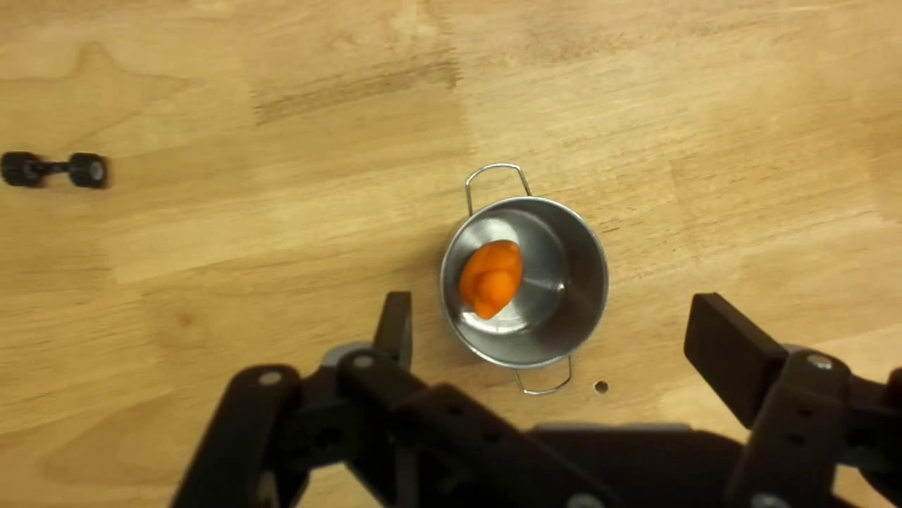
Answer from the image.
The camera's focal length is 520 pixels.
Can you estimate how wide the orange rubber duck located at (490, 278) actually is, in cm? Something like 3.4 cm.
how big is the orange rubber duck located at (490, 278) lengthwise
Answer in cm. It measures roughly 4.8 cm.
Camera distance of the orange rubber duck located at (490, 278), in cm? That's 29.8 cm.
The round silvery metal pot located at (574, 293) is how far from the camera, in cm? The depth is 33.1 cm.
